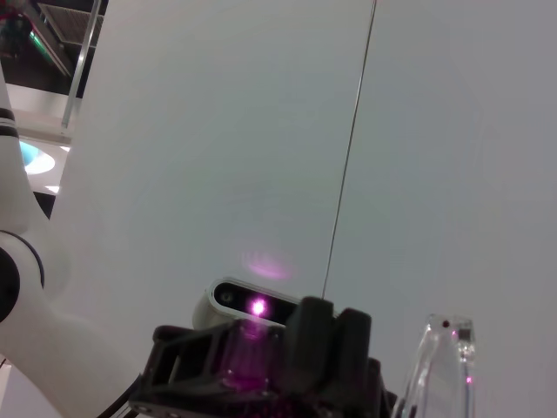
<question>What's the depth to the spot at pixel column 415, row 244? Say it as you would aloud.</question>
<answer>seven hundred thirty-three millimetres</answer>
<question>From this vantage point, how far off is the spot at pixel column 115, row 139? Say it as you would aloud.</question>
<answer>seven hundred thirty-seven millimetres</answer>
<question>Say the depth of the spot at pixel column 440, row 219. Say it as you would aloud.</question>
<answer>seven hundred thirty-nine millimetres</answer>
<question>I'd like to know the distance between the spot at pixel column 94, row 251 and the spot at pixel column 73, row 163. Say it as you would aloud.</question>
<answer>one hundred twenty-six millimetres</answer>
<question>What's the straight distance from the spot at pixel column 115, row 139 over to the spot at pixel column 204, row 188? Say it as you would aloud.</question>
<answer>one hundred forty-two millimetres</answer>
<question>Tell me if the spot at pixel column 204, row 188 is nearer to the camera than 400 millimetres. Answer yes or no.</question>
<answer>no</answer>
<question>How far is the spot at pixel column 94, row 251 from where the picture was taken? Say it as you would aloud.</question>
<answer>seven hundred nine millimetres</answer>
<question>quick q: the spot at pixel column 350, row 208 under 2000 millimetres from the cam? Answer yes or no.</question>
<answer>yes</answer>
